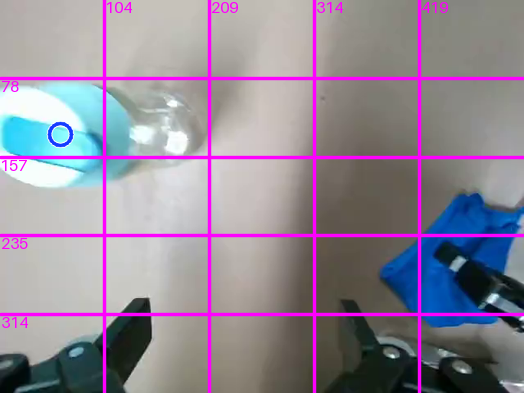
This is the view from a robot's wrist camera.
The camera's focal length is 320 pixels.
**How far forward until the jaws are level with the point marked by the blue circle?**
2.0 cm

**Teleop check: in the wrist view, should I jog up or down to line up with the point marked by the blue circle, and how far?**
up by 8.4 cm

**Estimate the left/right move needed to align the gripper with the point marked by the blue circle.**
left by 10.0 cm

